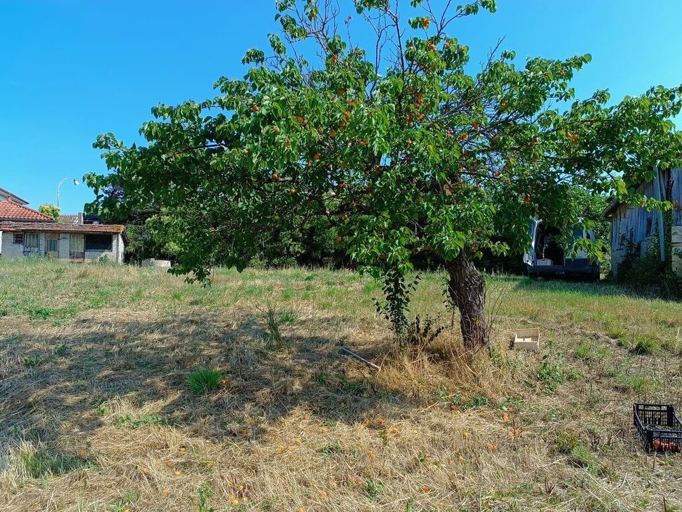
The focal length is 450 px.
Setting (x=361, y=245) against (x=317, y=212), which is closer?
(x=361, y=245)

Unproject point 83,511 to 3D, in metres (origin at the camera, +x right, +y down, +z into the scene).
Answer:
(-1.71, 1.70, 2.97)

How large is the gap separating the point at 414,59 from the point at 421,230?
1.65m

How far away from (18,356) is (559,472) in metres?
6.62

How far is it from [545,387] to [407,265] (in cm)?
273

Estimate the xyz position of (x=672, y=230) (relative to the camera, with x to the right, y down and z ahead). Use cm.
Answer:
(904, -70, 1220)

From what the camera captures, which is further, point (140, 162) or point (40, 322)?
point (40, 322)

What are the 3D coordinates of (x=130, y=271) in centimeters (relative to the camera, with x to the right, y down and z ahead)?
(-666, 50, 1417)

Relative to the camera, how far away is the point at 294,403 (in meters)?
4.85

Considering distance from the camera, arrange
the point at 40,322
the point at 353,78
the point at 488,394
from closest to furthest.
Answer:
the point at 353,78
the point at 488,394
the point at 40,322

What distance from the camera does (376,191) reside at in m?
3.76

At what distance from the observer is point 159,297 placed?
33.2ft

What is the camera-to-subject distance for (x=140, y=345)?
267 inches

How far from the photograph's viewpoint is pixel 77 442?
158 inches

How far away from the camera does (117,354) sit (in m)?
6.39

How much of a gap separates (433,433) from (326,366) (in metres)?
2.09

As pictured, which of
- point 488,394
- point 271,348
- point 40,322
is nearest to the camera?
point 488,394

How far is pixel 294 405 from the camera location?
482 cm

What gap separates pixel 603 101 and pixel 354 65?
253 cm

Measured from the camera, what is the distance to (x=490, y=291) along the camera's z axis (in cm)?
1053

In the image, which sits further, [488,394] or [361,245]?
[488,394]

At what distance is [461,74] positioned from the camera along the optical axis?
4568mm

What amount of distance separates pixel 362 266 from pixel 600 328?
5.25 m
